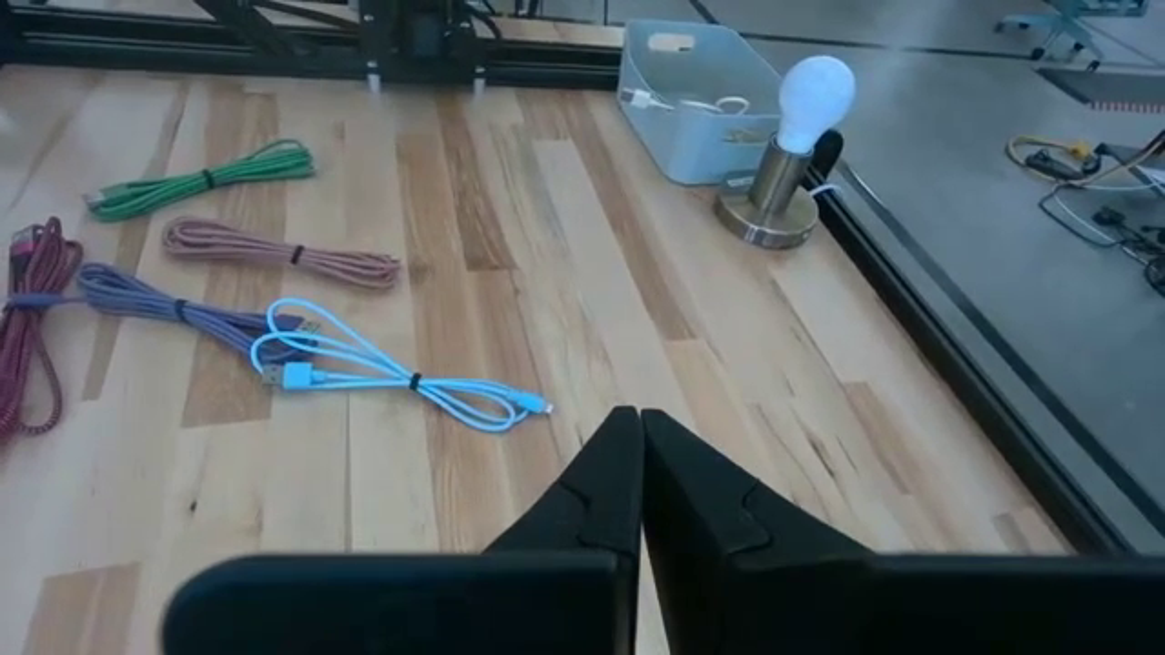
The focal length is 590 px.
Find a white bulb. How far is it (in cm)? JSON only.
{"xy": [820, 88], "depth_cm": 47.0}
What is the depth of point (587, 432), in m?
0.38
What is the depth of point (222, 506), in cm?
30.9
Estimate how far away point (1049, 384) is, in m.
1.85
